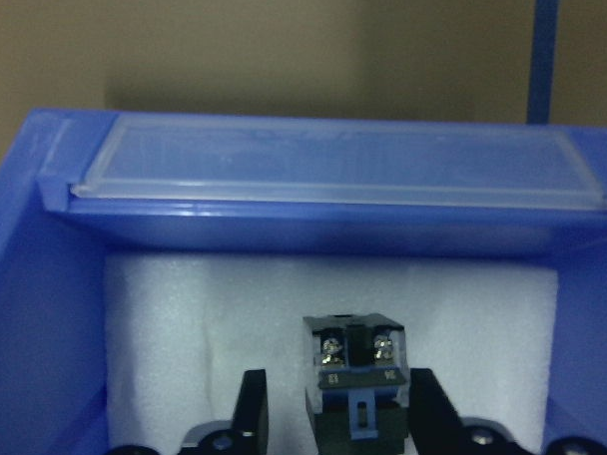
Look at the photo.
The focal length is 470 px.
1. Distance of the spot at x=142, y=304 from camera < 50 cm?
Yep.
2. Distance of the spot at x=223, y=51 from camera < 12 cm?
Nope.
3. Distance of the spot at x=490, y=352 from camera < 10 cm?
Nope.
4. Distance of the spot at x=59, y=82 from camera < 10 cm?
Nope.
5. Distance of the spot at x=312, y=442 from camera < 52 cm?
Yep.
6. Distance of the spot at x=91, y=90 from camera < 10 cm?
Nope.
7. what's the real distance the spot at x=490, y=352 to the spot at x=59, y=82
23.5 cm.
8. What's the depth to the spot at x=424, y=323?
20.4 cm.
